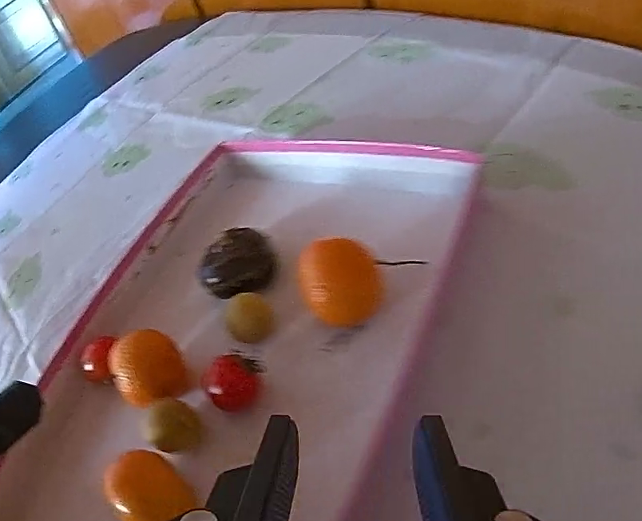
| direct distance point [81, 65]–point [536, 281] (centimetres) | 93 |
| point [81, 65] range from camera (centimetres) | 84 |
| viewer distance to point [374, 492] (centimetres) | 18 |
